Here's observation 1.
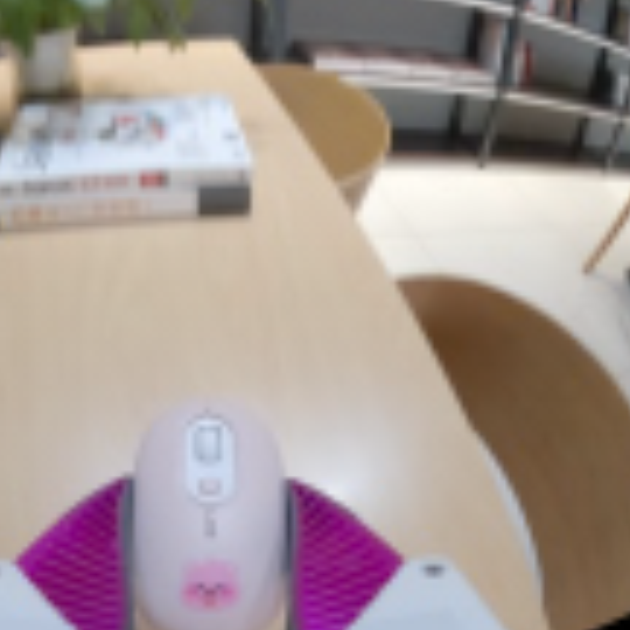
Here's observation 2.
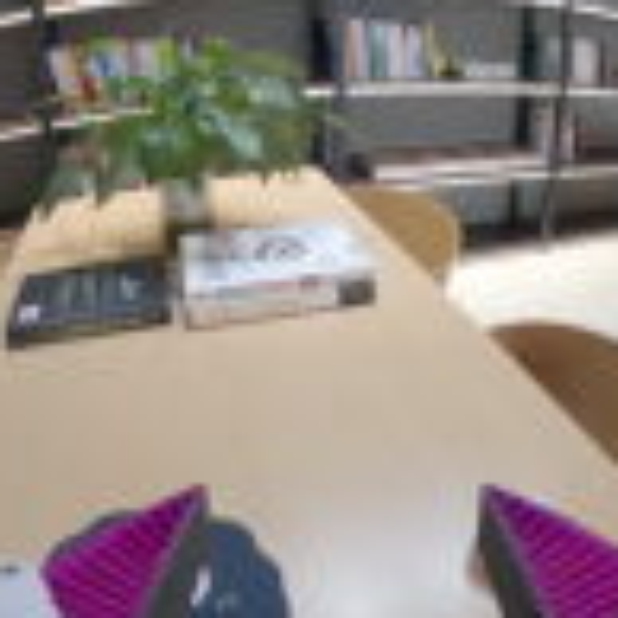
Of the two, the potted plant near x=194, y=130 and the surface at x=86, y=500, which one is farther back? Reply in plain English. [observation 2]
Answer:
Of the potted plant near x=194, y=130 and the surface at x=86, y=500, the more distant from the viewpoint is the potted plant near x=194, y=130.
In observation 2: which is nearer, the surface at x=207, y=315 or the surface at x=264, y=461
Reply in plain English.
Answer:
From the camera's viewpoint, the closer of the surface at x=207, y=315 and the surface at x=264, y=461 is the surface at x=264, y=461.
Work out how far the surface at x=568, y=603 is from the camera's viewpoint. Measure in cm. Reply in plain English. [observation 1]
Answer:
The distance from the camera to the surface at x=568, y=603 is 39.1 cm.
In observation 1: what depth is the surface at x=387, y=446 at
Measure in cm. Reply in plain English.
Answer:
Measured from the camera, the surface at x=387, y=446 is 34.7 cm away.
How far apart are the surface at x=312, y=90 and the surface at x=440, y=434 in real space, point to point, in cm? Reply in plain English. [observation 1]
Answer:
The direct distance between the surface at x=312, y=90 and the surface at x=440, y=434 works out to 76.9 cm.
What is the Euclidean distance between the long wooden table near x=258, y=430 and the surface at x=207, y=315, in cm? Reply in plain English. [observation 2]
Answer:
The distance from the long wooden table near x=258, y=430 to the surface at x=207, y=315 is 22.6 cm.
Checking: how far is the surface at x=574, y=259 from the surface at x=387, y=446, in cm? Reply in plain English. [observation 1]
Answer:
The distance from the surface at x=574, y=259 to the surface at x=387, y=446 is 202.5 cm.
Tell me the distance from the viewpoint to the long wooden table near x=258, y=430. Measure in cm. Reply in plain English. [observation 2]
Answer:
The estimated depth of the long wooden table near x=258, y=430 from the camera is 57.3 cm.
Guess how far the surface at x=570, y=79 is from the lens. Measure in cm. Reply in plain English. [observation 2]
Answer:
The depth of the surface at x=570, y=79 is 237.2 cm.
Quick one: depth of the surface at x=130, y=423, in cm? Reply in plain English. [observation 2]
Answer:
The depth of the surface at x=130, y=423 is 58.0 cm.
